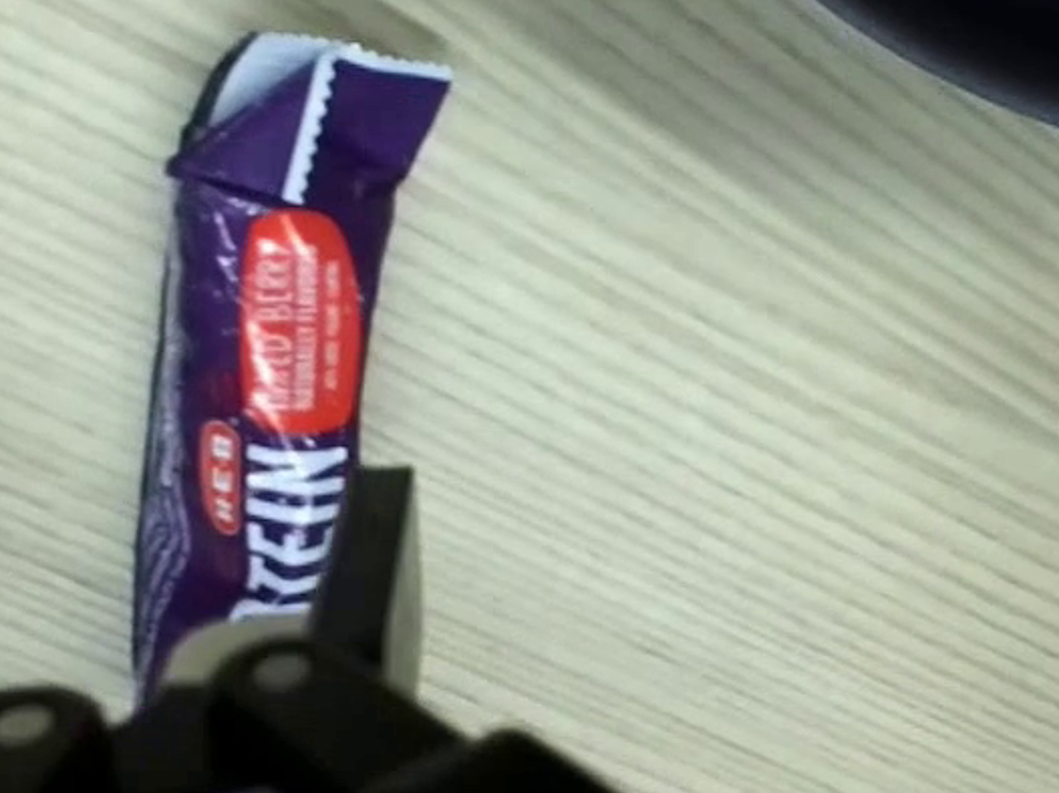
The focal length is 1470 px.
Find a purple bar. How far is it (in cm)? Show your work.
Location: (264, 308)
Endpoints: (160, 348), (359, 397)
Span in the image = √((359 - 160)² + (397 - 348)²) = 205 px
True span ≈ 3.4 cm
Depth = focal length · true span / span in the image = 1470 · 3.4 / 205 = 24.4 cm
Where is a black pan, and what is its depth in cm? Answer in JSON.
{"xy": [1049, 27], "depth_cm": 23.6}
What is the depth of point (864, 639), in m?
0.31
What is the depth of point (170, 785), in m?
0.11
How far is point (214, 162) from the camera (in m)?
0.23
